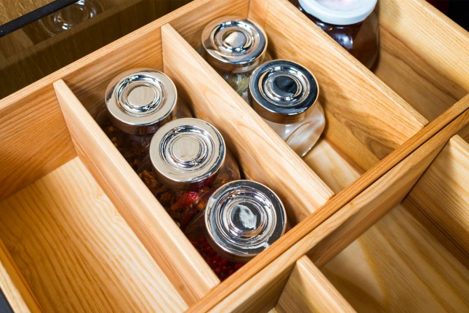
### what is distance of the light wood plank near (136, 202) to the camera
52.8 centimeters

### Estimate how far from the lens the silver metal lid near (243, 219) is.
53.0 centimeters

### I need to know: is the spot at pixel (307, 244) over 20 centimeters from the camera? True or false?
True

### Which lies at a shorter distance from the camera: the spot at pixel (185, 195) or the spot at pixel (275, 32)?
The spot at pixel (185, 195)

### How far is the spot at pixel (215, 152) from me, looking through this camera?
54.5 centimeters

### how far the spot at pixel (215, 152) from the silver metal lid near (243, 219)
5.8 centimeters

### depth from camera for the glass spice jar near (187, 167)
53.6 centimeters

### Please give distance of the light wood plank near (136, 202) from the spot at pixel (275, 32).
21.9 centimeters

